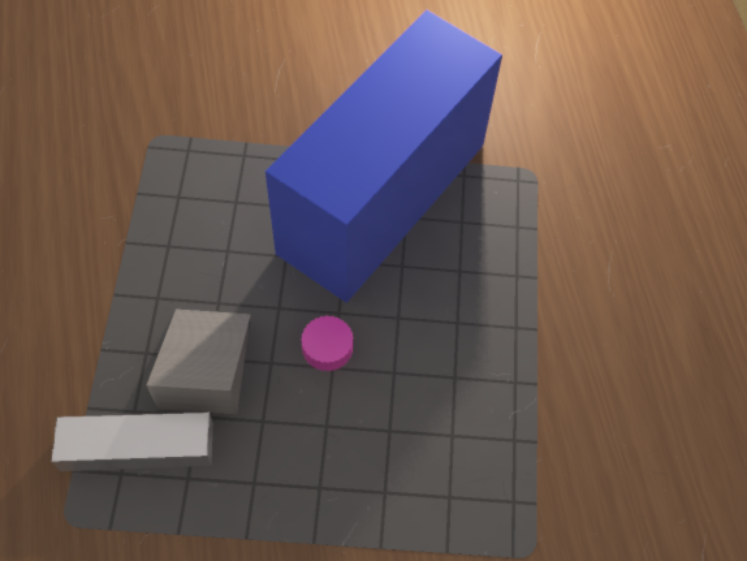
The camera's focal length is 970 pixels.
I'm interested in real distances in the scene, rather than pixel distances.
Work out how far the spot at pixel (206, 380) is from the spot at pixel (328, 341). about 0.119 m
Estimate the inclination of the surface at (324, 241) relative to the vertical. about 0 degrees
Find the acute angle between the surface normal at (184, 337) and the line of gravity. about 30 degrees
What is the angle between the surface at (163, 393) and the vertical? about 0 degrees
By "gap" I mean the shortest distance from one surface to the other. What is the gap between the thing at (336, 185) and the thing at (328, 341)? about 0.026 m
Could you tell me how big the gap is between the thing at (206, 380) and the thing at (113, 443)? about 0.010 m
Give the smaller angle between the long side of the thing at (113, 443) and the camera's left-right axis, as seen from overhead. about 2 degrees
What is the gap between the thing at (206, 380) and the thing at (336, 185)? about 0.064 m
